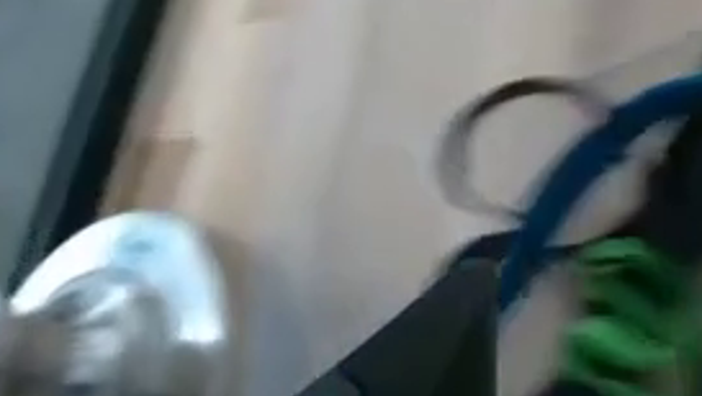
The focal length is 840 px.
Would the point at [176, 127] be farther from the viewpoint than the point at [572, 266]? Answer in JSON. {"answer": true}
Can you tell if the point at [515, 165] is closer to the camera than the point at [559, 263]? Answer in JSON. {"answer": false}
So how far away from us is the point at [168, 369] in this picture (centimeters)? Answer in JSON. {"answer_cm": 28.5}
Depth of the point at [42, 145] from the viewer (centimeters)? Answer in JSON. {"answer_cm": 214.1}
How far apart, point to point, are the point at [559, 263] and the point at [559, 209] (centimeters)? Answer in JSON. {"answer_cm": 1.4}
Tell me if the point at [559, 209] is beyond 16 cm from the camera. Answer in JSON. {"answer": true}
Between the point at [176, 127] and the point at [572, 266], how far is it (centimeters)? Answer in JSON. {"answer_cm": 22.6}
